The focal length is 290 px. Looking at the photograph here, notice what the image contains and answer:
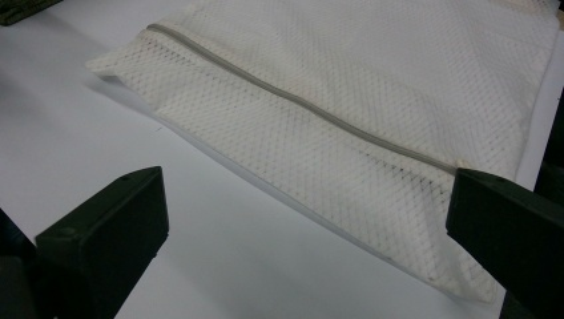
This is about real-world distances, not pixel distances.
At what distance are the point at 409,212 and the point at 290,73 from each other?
0.167 meters

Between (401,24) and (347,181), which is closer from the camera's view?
(347,181)

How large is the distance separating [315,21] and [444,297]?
0.979 ft

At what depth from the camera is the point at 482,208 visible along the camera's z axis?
80mm

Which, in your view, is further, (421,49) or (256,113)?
(421,49)

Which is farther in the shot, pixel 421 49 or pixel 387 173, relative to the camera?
pixel 421 49

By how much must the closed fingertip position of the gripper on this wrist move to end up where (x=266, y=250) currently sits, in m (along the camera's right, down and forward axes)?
(-0.019, 0.056, 0.084)

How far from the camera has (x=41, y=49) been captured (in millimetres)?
312

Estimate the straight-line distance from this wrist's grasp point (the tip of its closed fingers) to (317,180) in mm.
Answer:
109

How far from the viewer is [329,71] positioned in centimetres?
28.4

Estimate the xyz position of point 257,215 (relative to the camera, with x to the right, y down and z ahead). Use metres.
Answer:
(-0.017, 0.041, 0.209)

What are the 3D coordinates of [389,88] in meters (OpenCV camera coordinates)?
(0.102, -0.067, 0.274)

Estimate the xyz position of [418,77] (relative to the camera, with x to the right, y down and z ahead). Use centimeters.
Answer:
(13.4, -8.0, 28.2)

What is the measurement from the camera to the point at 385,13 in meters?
0.344

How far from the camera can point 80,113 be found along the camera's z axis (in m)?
0.263

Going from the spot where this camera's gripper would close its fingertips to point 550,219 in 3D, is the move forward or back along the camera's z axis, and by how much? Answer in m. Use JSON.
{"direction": "back", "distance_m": 0.050}

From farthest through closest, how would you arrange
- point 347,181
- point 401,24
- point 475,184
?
point 401,24, point 347,181, point 475,184

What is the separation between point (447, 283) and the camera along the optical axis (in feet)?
0.593

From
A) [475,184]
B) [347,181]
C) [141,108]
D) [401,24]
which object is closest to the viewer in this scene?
[475,184]

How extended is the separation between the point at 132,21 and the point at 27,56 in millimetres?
114

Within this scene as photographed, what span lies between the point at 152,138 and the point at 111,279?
0.664 feet

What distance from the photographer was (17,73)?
0.957ft

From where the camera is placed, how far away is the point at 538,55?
298 mm

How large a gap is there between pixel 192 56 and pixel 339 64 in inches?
5.87

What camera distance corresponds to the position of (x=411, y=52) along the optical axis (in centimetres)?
30.2

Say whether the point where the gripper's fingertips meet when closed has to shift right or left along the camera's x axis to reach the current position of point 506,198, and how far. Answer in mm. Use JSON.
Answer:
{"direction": "right", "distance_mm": 48}

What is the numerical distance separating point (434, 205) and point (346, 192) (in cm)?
6.1
